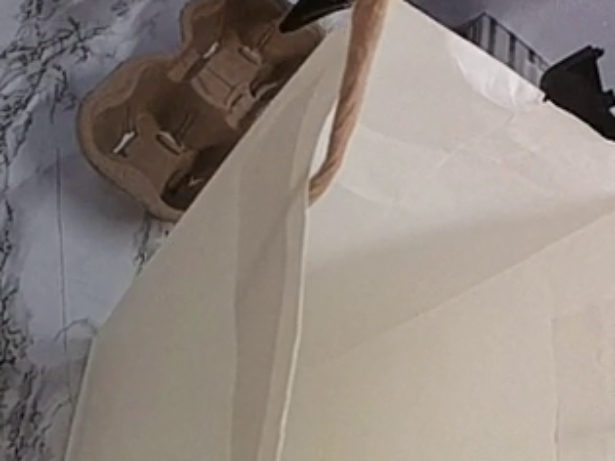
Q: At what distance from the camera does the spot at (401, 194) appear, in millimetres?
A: 204 mm
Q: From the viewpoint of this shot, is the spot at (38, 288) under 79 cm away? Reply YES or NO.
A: YES
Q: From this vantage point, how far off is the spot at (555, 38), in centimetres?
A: 69.6 cm
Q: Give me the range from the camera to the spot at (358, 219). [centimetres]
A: 21.5 cm
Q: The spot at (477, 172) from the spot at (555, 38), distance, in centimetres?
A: 58.8 cm
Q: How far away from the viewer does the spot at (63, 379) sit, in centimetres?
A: 33.2 cm
